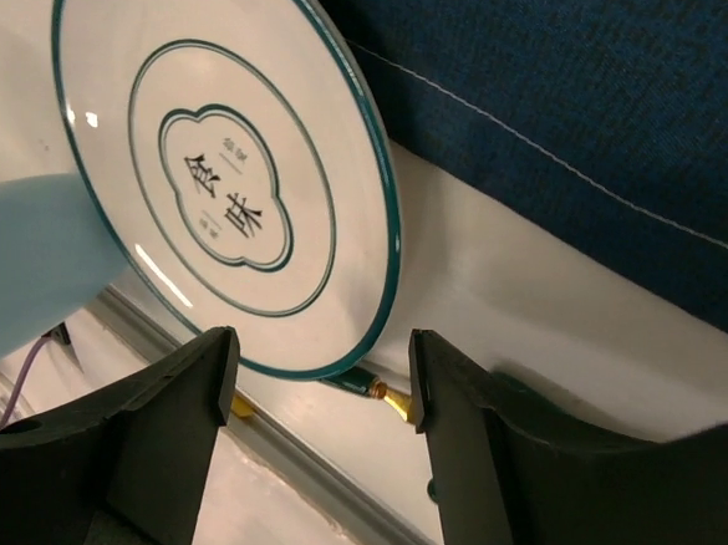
So if I just push forward from here, do I pass within 0.7 inches of the plate at (225, 133)?
Answer: No.
